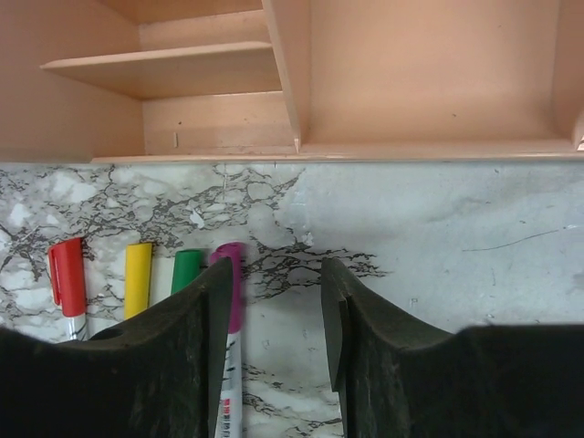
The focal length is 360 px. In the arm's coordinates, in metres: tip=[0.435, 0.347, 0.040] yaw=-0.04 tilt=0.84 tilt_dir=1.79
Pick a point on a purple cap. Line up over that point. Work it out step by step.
Purple cap: pixel (230, 250)
Going straight down, the gripper lands at: (288, 257)
Gap right in the picture ≈ -0.026 m
Gap up in the picture ≈ 0.003 m
Picture right, in the arm's axes = (cos(yaw), sin(yaw)) = (cos(-0.04), sin(-0.04)) = (0.999, -0.040)
Picture up, in the arm's axes = (-sin(yaw), cos(yaw)) = (0.040, 0.999)
Move = gap right × picture right + gap up × picture up = -0.026 × (0.999, -0.040) + 0.003 × (0.040, 0.999) = (-0.026, 0.004) m
Target = tip + move = (0.435, 0.347) + (-0.026, 0.004) = (0.409, 0.351) m
Length of the move = √((-0.026)² + 0.004²) = 0.026 m
Lined up before the move (within 0.02 m)? 0.026 ≥ 0.02, so no
